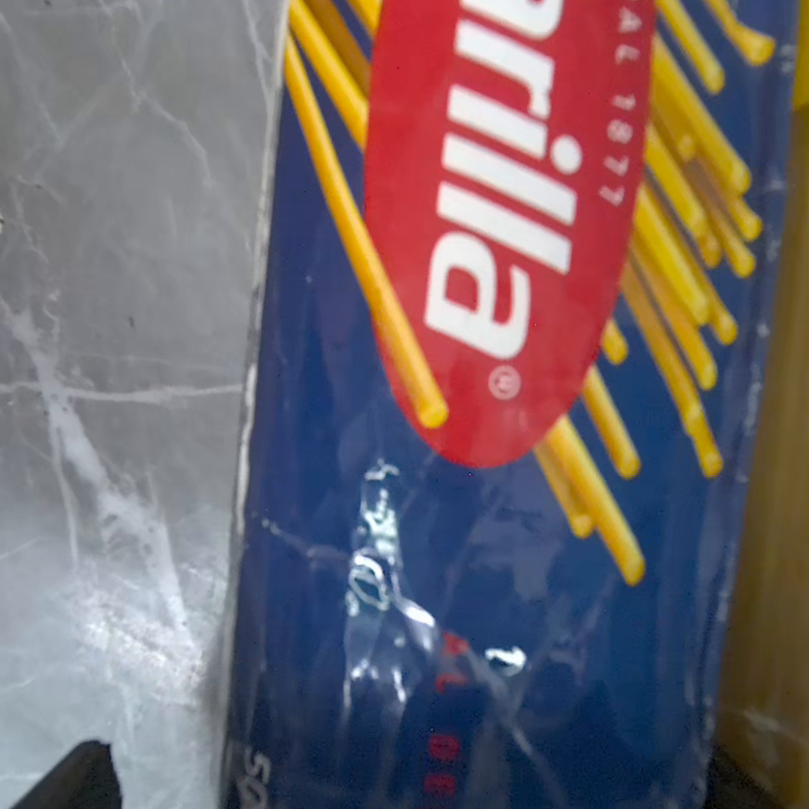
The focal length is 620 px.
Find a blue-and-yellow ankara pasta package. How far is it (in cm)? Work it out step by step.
Location: (538, 45)
Edges: (251, 412), (750, 455)
Span in pixels = √((750 − 251)² + (455 − 412)²) = 501 px
Real span ≈ 6.4 cm
Depth = focal length × real span ÷ span in pixels = 620 × 6.4 ÷ 501 = 7.9 cm
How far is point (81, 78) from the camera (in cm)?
12.2
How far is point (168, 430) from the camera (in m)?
0.120
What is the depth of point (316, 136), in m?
0.077
